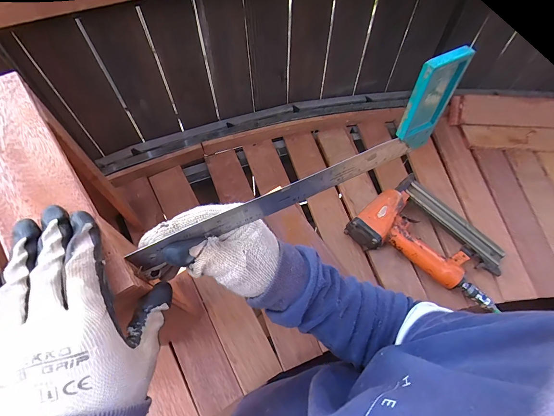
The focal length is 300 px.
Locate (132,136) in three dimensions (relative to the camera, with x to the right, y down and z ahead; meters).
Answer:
(-0.282, -0.139, 0.578)

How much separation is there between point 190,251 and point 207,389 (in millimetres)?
292

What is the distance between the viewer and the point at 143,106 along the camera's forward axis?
1.758ft

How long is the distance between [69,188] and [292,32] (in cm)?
48.1

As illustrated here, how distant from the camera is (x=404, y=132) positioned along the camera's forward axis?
275 mm

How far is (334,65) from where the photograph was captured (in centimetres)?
62.9

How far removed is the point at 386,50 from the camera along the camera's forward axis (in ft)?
2.121

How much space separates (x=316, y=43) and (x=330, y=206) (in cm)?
32.3

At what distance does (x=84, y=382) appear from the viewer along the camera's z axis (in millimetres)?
168

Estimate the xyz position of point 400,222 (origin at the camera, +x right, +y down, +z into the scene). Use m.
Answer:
(0.215, 0.025, 0.514)

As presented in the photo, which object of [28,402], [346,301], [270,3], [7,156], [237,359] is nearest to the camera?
[28,402]

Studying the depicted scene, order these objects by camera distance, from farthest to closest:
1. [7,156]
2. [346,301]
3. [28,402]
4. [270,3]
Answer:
[270,3] → [346,301] → [7,156] → [28,402]

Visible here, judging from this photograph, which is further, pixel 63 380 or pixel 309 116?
pixel 309 116

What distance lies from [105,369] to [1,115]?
0.833 ft

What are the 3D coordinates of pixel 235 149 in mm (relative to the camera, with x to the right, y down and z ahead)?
(-89, -127, 641)

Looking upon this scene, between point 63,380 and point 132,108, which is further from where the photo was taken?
point 132,108

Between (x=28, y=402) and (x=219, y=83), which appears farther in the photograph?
(x=219, y=83)

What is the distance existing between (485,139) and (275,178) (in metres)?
0.535

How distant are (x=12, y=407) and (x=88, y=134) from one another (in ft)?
1.580

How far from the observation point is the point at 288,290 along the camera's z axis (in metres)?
0.298

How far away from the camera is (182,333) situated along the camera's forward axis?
459mm

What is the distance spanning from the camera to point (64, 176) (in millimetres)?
247

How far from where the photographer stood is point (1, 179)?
243mm
